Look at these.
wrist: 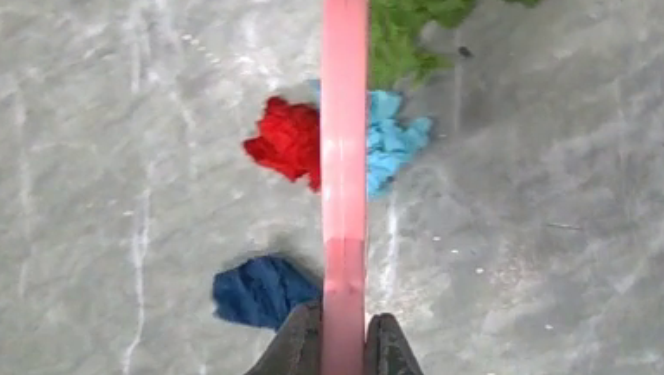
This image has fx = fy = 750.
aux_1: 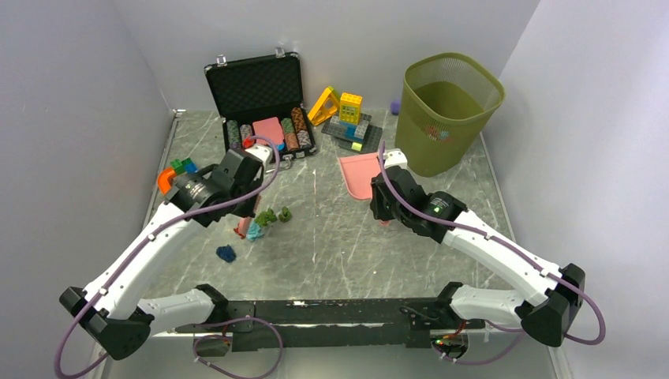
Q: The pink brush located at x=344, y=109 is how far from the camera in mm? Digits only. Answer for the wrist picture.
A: 157
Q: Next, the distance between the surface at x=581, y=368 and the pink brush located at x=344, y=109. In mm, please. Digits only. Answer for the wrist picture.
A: 259
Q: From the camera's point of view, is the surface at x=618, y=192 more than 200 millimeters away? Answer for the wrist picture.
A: Yes
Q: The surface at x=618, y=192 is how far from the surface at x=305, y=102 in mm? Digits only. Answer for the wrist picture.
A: 155
